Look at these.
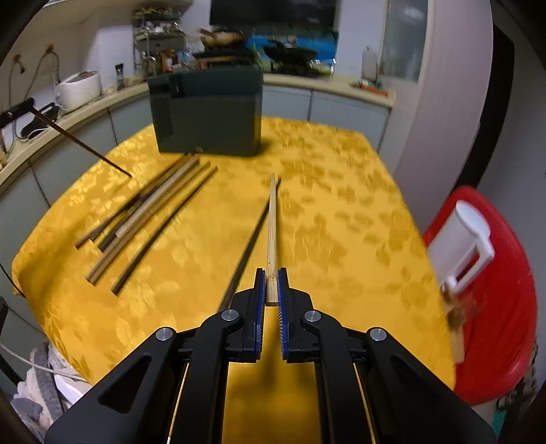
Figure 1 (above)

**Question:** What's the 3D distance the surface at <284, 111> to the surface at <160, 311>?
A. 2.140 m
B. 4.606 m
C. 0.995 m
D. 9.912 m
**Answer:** C.

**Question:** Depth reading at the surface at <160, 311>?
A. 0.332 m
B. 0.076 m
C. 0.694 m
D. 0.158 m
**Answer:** D.

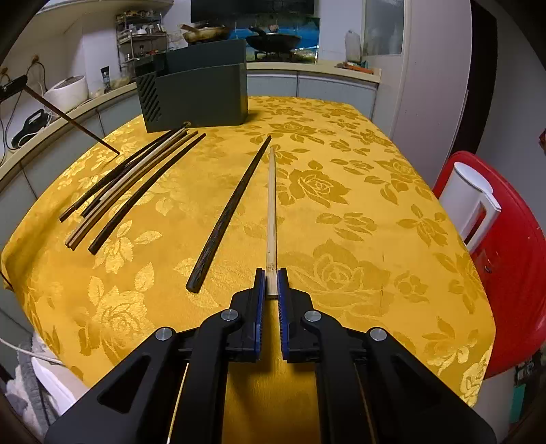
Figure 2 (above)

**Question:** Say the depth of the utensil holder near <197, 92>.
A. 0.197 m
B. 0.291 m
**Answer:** B.

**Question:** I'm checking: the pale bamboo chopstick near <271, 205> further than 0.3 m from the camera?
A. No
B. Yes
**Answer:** A.

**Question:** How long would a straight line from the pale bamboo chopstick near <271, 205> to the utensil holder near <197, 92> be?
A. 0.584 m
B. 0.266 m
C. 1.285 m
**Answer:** B.

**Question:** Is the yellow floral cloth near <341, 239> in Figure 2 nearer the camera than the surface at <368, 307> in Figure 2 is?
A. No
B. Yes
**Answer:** A.

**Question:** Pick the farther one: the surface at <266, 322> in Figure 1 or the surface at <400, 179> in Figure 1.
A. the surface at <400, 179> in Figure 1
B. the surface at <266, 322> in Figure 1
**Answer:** A.

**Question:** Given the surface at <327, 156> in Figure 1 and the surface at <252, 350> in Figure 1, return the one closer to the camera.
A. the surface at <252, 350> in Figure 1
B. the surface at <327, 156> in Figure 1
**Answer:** A.

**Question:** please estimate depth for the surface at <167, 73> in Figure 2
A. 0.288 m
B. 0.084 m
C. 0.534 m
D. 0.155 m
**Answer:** A.

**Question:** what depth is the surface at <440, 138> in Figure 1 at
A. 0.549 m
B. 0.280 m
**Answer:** A.

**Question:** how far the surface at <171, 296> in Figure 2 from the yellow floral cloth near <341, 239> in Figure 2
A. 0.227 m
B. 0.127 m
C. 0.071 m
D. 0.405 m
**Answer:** B.

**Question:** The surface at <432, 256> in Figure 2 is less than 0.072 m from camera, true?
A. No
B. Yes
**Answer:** A.

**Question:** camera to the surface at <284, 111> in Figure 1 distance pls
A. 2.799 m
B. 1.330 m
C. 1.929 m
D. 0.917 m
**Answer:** D.

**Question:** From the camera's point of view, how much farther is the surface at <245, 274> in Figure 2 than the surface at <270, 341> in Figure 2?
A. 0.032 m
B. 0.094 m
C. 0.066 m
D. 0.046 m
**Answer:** A.

